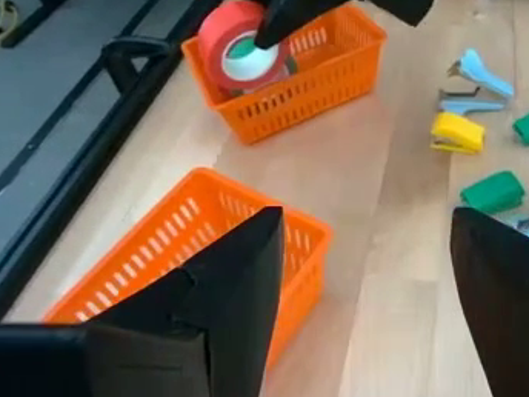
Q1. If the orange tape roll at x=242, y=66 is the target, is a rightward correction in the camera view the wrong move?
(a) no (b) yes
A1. b

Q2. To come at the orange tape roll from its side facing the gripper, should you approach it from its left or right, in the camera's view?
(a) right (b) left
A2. a

